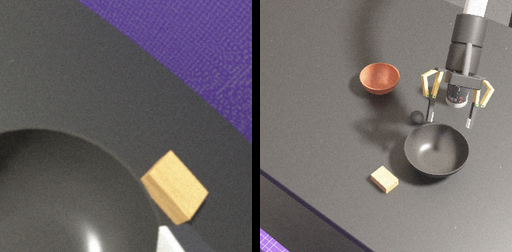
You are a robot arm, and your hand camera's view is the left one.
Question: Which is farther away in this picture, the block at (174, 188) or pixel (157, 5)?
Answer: pixel (157, 5)

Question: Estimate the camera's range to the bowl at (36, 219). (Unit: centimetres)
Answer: 19.9

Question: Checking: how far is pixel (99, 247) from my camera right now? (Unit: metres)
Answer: 0.204

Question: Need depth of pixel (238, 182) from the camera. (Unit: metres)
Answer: 0.321

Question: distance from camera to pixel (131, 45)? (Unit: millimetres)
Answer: 358

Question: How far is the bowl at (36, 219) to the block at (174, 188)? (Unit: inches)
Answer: 4.5

